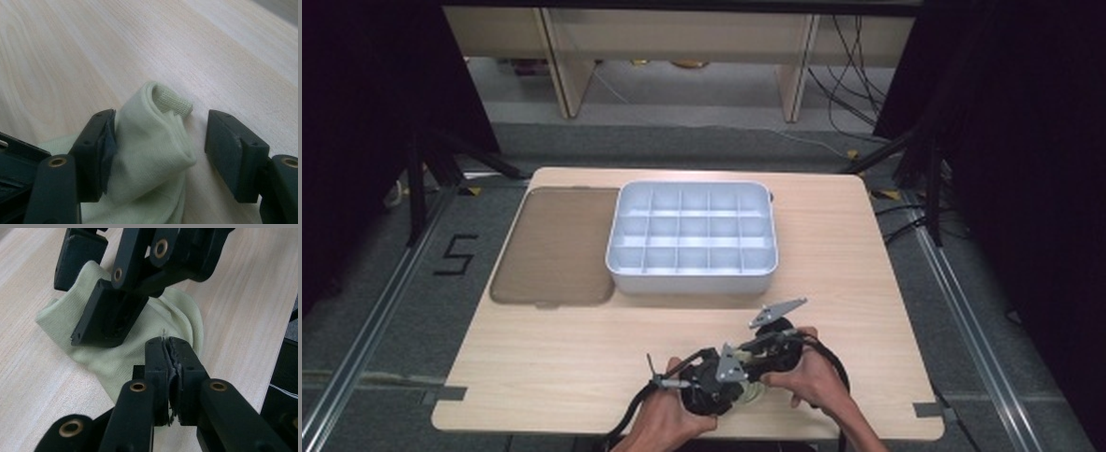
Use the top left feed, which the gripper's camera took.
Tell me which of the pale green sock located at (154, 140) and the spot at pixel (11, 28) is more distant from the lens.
The spot at pixel (11, 28)
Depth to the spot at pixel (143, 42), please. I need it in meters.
0.145 m
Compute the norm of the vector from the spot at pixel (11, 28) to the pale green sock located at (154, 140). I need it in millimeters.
196 mm
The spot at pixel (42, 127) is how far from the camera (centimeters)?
14.2 cm
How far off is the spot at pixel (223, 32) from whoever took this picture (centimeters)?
13.2 cm
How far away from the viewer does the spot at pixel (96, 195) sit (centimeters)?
6.6 cm
